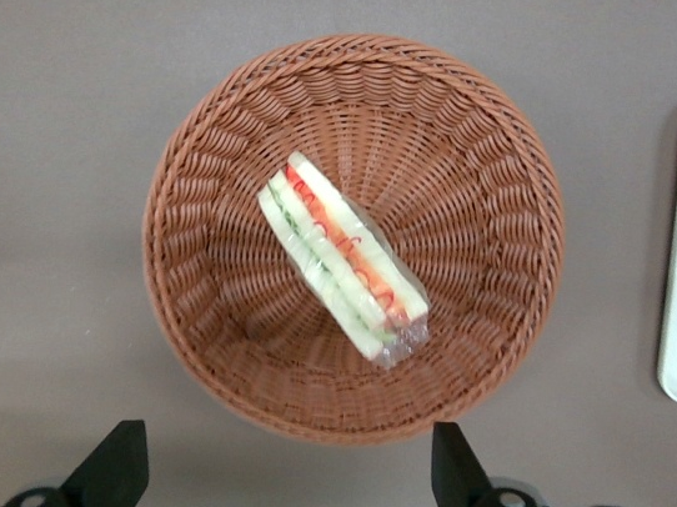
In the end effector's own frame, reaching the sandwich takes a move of 22 millimetres right, 31 millimetres up and 129 millimetres forward.
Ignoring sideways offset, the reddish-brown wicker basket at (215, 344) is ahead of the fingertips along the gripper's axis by 207 millimetres.
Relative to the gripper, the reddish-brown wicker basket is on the left.
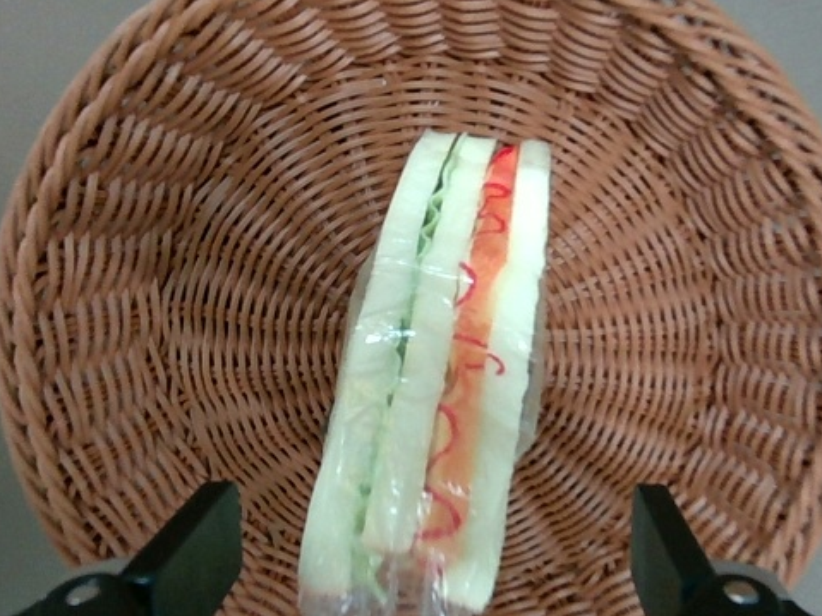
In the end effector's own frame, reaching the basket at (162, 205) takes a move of 108 millimetres left, 66 millimetres up and 94 millimetres forward.
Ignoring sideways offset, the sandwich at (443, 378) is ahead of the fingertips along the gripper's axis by 15 millimetres.
